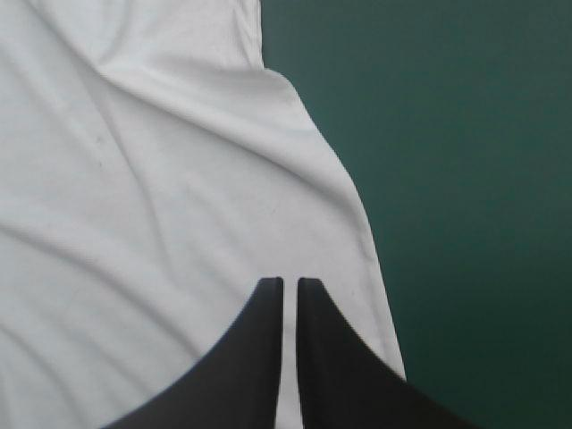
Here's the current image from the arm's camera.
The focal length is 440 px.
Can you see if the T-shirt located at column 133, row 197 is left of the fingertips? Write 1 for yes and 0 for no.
1
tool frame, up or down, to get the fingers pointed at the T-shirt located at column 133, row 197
down
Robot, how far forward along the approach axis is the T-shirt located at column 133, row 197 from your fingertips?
approx. 15.6 cm
